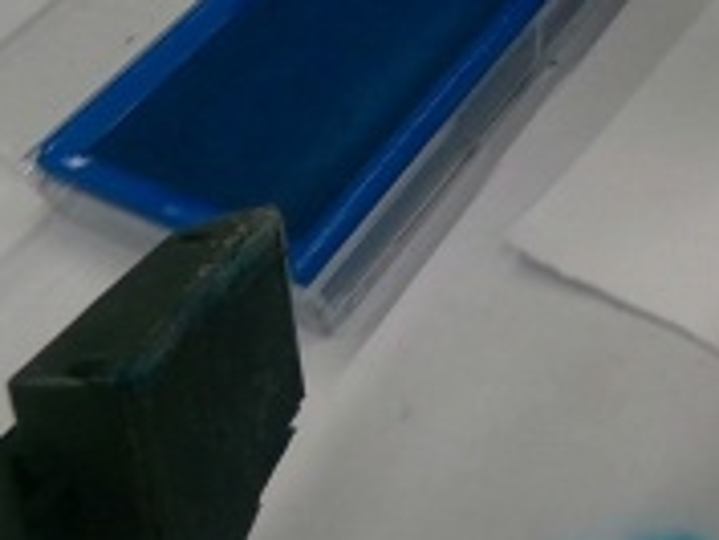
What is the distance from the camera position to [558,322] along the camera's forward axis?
0.542ft

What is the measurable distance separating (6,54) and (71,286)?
10.3cm

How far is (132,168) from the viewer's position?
209mm

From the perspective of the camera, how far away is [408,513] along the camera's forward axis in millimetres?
151

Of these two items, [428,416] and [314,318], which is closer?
[428,416]

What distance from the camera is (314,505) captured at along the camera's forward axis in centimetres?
15.9

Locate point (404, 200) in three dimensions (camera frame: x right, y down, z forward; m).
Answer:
(0.010, -0.014, 0.185)

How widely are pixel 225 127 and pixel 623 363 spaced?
0.105 metres

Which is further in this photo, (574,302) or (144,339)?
(574,302)

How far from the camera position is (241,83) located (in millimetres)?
218

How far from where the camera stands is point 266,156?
0.653 ft

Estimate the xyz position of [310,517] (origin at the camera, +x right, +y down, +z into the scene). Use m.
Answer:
(-0.008, 0.043, 0.157)

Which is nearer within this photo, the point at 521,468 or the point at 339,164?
the point at 521,468

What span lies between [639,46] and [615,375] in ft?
0.302

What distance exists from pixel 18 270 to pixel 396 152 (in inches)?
3.74

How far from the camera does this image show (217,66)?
0.224m

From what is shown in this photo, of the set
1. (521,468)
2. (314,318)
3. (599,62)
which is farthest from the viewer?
(599,62)

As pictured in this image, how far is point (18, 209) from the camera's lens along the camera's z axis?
23.7 centimetres

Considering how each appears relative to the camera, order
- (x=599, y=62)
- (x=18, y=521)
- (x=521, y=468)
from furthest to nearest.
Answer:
(x=599, y=62), (x=521, y=468), (x=18, y=521)

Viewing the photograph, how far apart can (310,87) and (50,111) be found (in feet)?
0.281

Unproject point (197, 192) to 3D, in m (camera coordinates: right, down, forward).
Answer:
(-0.032, -0.016, 0.198)

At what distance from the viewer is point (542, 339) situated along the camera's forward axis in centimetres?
16.4

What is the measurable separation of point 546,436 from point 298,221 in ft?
0.219
